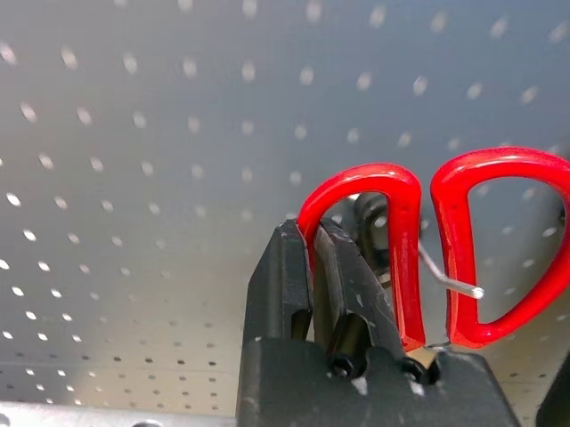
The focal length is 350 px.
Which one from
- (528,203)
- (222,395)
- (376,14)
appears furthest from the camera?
(222,395)

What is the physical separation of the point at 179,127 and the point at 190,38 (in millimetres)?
37

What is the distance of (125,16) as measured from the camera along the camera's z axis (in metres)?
0.127

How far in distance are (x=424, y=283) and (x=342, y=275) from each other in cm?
13.8

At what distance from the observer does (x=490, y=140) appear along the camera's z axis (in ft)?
0.510

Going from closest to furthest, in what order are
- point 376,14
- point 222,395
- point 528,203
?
point 376,14 < point 528,203 < point 222,395

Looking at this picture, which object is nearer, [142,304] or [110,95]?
[110,95]

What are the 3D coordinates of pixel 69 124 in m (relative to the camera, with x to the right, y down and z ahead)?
(-0.092, -0.040, 0.152)

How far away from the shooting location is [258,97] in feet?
0.475

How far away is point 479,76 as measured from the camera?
0.140 m

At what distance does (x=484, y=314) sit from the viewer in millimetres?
222

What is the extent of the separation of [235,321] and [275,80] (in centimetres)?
15.7

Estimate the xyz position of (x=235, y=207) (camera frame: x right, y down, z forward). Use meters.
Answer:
(-0.024, -0.004, 0.178)

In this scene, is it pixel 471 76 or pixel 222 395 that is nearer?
pixel 471 76

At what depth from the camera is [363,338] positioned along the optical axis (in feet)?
0.250

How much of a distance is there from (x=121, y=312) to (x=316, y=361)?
20.5 centimetres

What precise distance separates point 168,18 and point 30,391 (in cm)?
32.3

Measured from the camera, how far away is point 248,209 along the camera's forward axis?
179 millimetres

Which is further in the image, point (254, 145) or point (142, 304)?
point (142, 304)

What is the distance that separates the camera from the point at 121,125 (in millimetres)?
153

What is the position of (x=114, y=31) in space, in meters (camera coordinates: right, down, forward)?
(-0.062, -0.069, 0.130)

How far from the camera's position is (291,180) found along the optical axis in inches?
6.62

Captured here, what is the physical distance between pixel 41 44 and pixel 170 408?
29.3 centimetres
